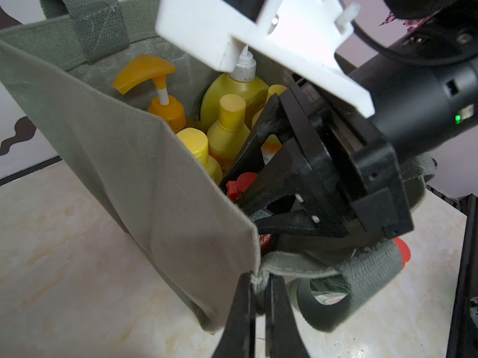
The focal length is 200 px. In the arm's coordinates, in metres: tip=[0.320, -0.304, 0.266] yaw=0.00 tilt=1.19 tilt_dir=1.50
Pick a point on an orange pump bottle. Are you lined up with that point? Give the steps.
Orange pump bottle: at (165, 108)
Where the gripper would land if lowered vertically: (229, 334)
Error right in the image ≈ -0.089 m
Error up in the image ≈ 0.155 m
Image right, in the arm's axes = (cos(yaw), sin(yaw)) = (cos(0.00), sin(0.00)) = (1.000, 0.000)
Image up, in the arm's axes = (-sin(yaw), cos(yaw)) = (0.000, 1.000)
Move = error right * image right + error up * image up = -0.089 * (1.000, 0.000) + 0.155 * (0.000, 1.000) = (-0.089, 0.155) m
New position = tip + move = (0.320, -0.304) + (-0.089, 0.155) = (0.231, -0.149) m
Distance to move = sqrt((-0.089)^2 + 0.155^2) = 0.179 m
Lined up (within 0.02 m)? 0.179 >= 0.02, so no
